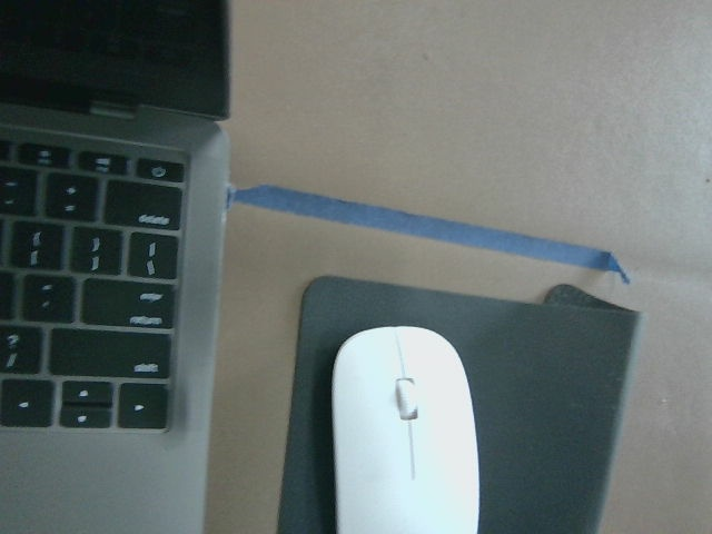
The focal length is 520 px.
[request] How far does the camera sit from the spot at pixel <179, 264>?
[reply] 19.3 centimetres
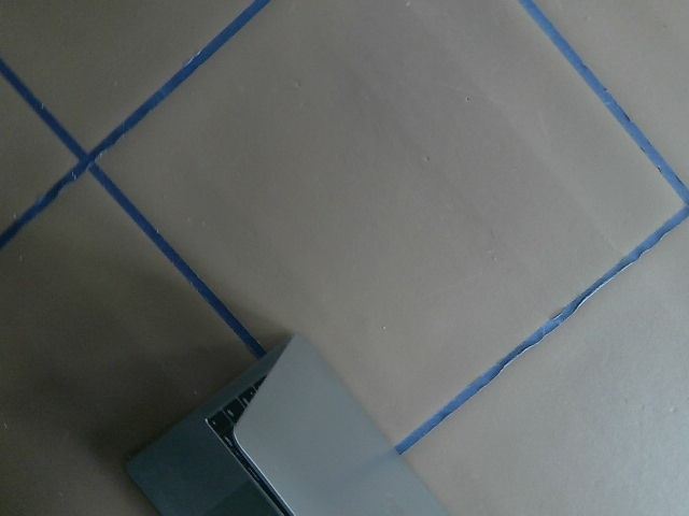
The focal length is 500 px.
[request] How far does the camera sit from the spot at pixel <459, 62>?
[reply] 45.8 centimetres
